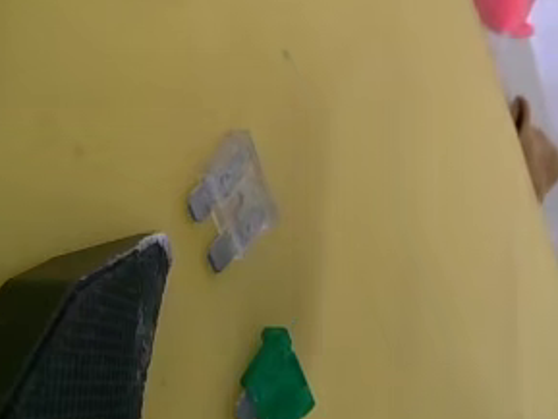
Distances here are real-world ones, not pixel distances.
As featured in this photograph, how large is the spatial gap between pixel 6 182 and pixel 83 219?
12 mm

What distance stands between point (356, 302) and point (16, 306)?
0.403ft

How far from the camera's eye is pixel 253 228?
143mm

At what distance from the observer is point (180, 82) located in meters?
0.125

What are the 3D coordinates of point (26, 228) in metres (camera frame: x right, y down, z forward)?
(-0.028, 0.002, 0.089)

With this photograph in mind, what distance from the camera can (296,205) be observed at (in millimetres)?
162

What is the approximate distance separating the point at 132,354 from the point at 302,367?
0.073 m

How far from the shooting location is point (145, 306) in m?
0.093

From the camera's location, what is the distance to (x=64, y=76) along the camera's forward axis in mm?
100

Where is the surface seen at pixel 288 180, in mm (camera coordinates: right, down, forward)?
(2, -6, 158)

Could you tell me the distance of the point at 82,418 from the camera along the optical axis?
7.5 cm

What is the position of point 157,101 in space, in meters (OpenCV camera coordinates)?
(-0.019, -0.017, 0.119)

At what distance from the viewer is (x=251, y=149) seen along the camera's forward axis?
0.144 metres

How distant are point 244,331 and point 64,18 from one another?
63mm

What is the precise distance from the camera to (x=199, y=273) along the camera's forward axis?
12.4 centimetres

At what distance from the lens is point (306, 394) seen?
5.73 inches
